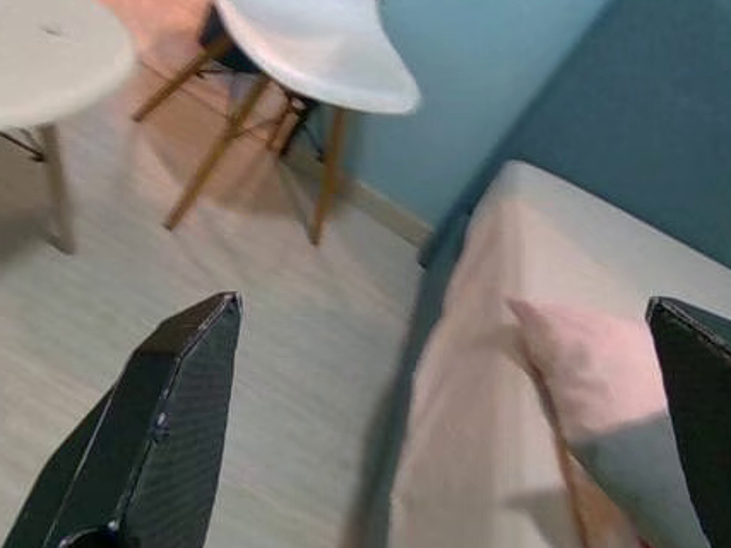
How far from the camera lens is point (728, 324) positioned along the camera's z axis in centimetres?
9.9

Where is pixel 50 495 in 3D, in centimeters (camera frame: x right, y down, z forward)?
(-3.2, 2.3, 7.4)

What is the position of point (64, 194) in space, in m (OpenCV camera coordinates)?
(-0.462, -0.123, 1.077)

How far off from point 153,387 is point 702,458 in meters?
0.072

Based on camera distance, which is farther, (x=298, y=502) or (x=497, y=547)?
(x=298, y=502)

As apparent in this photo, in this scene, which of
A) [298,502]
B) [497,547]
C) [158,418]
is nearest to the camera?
[158,418]

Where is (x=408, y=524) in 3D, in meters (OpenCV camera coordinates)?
(0.050, 0.286, 0.818)

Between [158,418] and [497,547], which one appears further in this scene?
[497,547]

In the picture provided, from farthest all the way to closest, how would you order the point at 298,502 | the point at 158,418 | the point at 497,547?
the point at 298,502, the point at 497,547, the point at 158,418

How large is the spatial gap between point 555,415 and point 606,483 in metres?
0.135

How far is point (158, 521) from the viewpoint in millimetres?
78

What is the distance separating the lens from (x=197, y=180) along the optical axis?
129.6 cm

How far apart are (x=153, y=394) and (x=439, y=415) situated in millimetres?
870

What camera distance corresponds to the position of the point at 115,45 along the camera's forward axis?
2.940ft

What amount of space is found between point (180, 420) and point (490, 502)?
0.682 meters

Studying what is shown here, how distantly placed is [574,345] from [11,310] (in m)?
0.753

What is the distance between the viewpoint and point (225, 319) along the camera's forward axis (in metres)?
0.104

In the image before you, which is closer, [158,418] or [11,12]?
[158,418]

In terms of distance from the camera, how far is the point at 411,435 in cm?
93.7

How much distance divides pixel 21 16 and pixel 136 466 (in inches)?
36.73

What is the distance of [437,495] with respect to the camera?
80.9 centimetres

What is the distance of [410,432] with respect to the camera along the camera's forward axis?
948mm

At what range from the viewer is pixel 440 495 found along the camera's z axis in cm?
80.1
